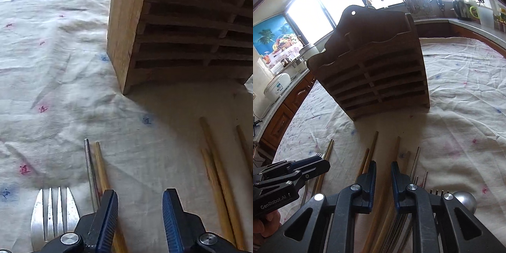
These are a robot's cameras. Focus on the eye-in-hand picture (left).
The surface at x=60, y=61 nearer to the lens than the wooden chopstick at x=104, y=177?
No.
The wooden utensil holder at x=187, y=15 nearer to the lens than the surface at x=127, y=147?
Yes.
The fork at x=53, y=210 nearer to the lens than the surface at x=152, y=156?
Yes.
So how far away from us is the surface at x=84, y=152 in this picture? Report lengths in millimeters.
149 mm.
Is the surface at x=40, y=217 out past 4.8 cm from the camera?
Yes.
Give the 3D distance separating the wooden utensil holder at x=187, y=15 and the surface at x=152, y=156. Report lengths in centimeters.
9.6 cm.
